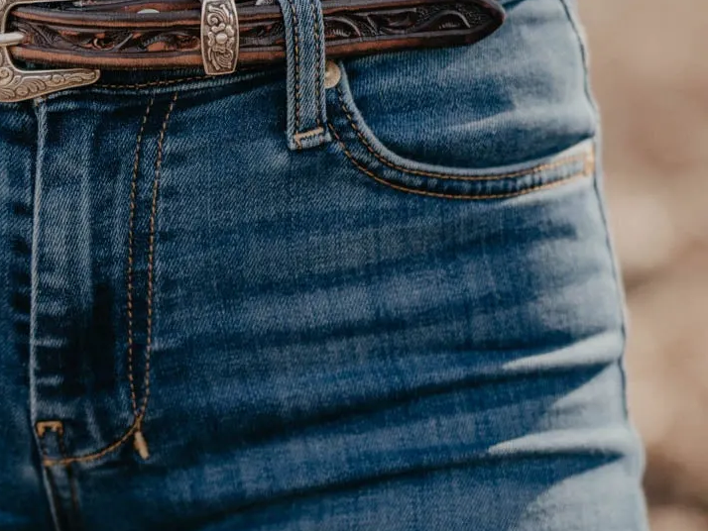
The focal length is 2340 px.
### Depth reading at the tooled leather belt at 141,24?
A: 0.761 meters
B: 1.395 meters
A

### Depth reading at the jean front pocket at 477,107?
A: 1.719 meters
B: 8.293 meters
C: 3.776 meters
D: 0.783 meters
D

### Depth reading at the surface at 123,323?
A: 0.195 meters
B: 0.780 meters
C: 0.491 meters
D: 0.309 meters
B

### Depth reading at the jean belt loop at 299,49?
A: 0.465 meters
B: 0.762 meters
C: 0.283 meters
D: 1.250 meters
B

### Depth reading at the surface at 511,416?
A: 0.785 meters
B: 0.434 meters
A

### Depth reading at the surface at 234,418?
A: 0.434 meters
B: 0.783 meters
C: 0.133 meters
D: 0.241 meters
B

